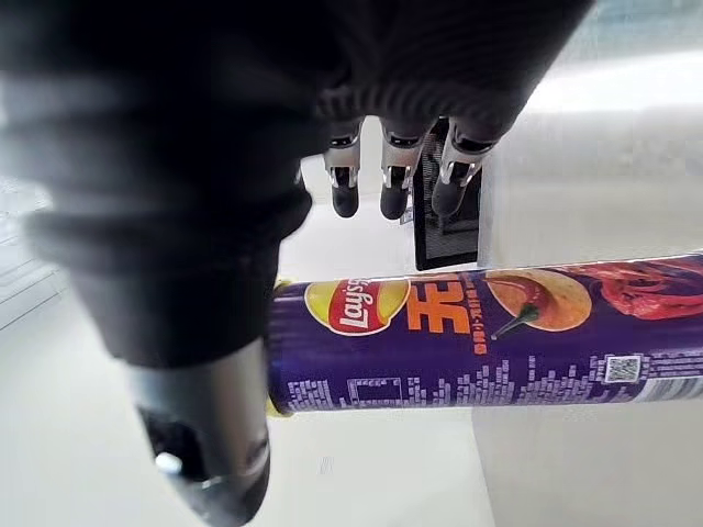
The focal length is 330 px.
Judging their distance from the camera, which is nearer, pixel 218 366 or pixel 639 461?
pixel 218 366

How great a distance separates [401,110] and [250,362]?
6.1cm

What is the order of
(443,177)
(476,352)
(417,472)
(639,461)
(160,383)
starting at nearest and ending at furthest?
(160,383), (476,352), (443,177), (639,461), (417,472)

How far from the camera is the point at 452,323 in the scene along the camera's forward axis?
10.4 centimetres

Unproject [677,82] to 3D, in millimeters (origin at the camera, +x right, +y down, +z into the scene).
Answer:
(191, -111, 185)

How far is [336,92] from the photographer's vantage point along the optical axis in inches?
2.36

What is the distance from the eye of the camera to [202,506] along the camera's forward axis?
0.07 metres

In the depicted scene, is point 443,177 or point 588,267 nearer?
point 588,267

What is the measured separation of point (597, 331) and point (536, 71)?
75 millimetres

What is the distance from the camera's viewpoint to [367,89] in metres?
0.06

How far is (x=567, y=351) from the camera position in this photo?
0.10m

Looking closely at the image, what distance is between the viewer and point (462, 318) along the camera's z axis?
0.342 feet

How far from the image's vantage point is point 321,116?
56 millimetres

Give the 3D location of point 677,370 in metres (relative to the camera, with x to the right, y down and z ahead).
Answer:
(0.098, 0.027, 0.096)

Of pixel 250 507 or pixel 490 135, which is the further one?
pixel 490 135

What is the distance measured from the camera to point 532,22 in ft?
0.18

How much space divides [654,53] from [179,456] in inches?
12.30

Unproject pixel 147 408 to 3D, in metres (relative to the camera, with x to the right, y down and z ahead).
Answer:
(-0.038, 0.026, 0.065)

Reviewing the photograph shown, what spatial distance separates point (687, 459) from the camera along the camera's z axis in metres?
0.19

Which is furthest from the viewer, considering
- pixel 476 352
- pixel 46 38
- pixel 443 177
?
pixel 443 177

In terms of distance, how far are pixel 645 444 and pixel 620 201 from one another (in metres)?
0.17

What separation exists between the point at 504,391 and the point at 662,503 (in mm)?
225

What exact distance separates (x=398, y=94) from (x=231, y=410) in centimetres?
7.1
